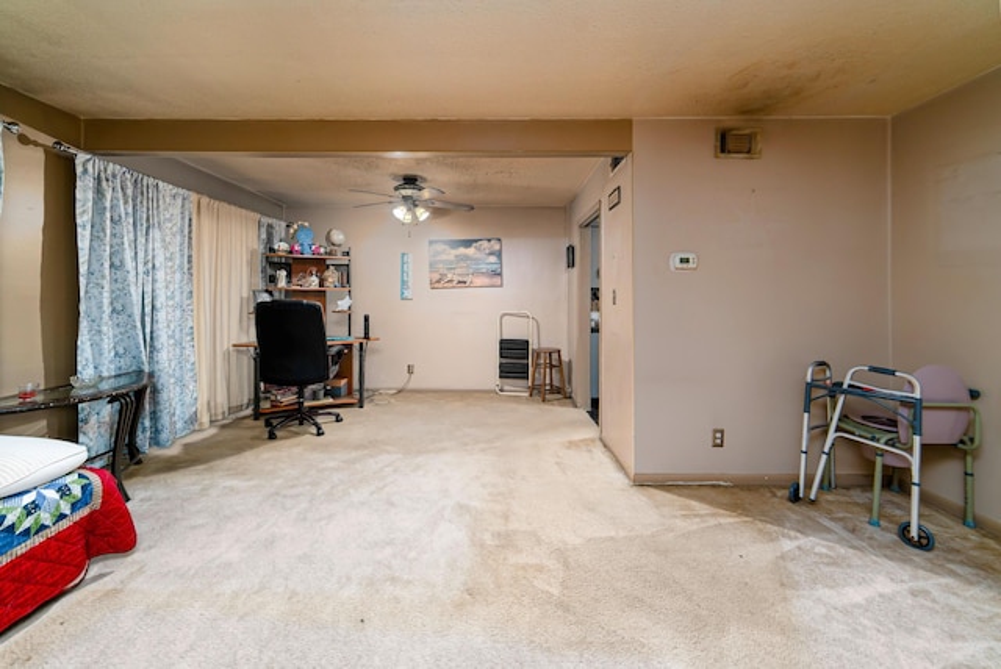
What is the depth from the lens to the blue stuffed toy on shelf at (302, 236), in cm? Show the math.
Edge pixels: (303, 222), (303, 254)
Actual span parallel to the image plane ≈ 36.6 cm
Span in pixels = 254 - 222 = 32 px
Focal length ≈ 440 px
Distance = focal length · actual span / span in pixels = 440 · 36.6 / 32 = 503.2 cm
